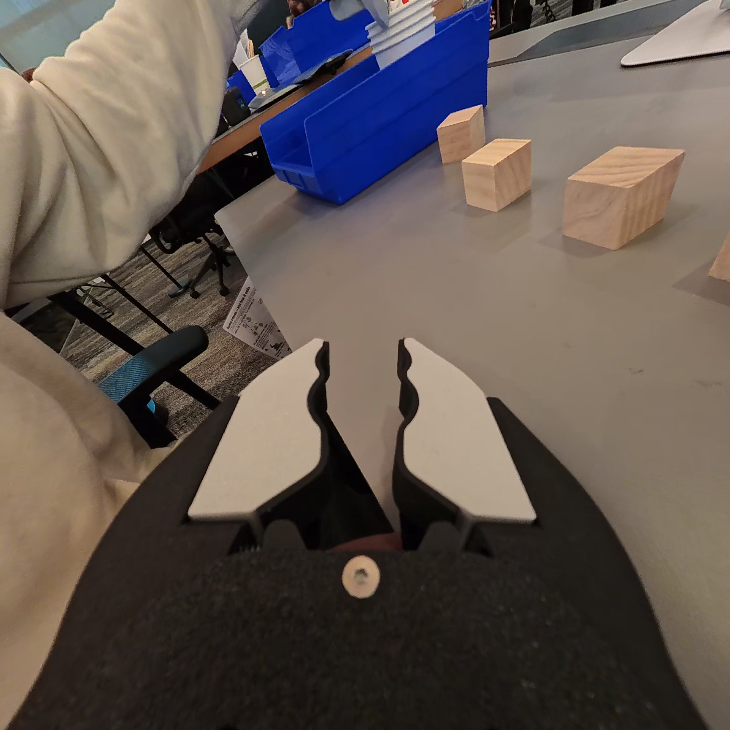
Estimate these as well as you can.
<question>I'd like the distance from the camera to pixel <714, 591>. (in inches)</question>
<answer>approximately 3.7 in</answer>
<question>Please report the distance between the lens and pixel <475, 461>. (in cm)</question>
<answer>approximately 7.3 cm</answer>
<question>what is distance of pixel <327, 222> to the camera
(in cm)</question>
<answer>approximately 40.2 cm</answer>
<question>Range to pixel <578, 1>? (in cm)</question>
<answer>approximately 204.8 cm</answer>
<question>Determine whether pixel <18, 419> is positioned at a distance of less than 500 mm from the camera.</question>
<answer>yes</answer>
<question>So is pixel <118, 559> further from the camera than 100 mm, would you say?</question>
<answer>no</answer>
